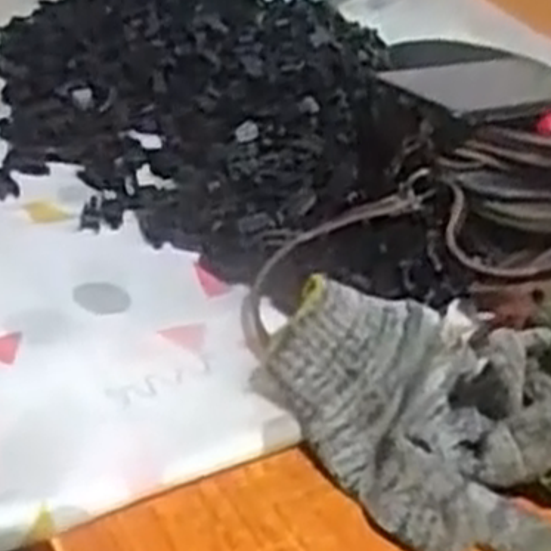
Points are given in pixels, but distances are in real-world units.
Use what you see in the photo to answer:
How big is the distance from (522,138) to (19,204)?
0.992 feet

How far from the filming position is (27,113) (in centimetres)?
78.3

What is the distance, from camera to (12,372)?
57.8 cm

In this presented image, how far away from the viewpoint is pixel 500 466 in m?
0.56

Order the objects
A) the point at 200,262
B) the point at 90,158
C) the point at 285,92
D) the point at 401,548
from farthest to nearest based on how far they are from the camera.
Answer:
the point at 285,92
the point at 90,158
the point at 200,262
the point at 401,548

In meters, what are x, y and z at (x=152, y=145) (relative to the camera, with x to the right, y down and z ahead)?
(-0.082, -0.087, 0.788)

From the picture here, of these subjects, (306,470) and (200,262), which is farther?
(200,262)

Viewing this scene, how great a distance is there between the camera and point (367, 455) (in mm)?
561

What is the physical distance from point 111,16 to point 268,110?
0.606 ft

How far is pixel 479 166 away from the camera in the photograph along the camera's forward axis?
27.74 inches

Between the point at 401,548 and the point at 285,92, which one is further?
the point at 285,92

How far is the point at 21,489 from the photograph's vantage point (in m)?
0.51

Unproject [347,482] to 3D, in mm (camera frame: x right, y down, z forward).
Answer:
(33, 95, 558)

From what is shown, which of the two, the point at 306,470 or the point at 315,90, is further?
the point at 315,90

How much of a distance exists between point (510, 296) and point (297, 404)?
0.16m

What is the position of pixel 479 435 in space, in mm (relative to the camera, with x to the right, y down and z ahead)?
(97, 76, 584)

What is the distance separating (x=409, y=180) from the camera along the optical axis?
71.8cm

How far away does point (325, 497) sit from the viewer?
55.3 cm

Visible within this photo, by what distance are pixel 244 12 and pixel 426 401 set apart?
446mm

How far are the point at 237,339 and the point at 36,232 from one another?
5.41 inches

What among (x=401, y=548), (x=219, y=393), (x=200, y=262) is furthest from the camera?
(x=200, y=262)

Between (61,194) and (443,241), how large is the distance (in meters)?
0.23

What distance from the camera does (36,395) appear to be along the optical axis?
56.6cm
